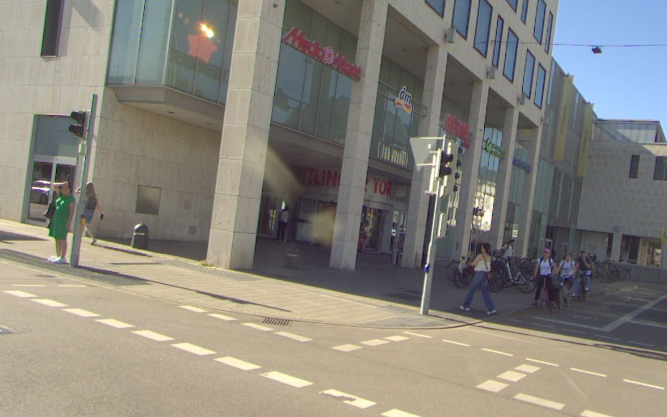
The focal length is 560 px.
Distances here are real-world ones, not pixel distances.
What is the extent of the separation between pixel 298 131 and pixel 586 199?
49.8 meters

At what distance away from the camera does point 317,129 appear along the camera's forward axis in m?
22.5

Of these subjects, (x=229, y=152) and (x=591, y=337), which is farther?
(x=229, y=152)

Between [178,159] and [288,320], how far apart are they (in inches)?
504

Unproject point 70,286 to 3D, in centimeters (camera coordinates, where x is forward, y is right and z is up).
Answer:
(1018, -451, -131)

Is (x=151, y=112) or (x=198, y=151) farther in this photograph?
(x=198, y=151)

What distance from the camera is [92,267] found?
12.7 meters

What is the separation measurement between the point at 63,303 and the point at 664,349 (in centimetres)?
1085

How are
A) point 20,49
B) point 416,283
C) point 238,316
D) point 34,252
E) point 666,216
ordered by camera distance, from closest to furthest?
point 238,316 → point 34,252 → point 416,283 → point 20,49 → point 666,216

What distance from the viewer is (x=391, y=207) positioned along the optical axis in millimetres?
33208

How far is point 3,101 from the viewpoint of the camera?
20.9 metres

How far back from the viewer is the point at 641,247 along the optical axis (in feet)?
199

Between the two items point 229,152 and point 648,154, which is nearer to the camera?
point 229,152

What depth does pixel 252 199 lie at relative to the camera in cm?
1540

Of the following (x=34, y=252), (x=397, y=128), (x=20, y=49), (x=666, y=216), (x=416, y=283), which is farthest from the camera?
(x=666, y=216)

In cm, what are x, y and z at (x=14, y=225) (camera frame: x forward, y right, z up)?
(1966, -1044, -57)

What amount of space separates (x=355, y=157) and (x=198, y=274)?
7539 mm

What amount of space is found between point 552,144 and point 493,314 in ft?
136

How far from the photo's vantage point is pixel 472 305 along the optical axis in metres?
13.2

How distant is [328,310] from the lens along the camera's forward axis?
10825 mm

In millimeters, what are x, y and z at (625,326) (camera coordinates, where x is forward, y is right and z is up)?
(13797, 7620, -2959)

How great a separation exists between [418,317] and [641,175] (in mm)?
56979

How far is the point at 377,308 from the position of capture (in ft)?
38.8
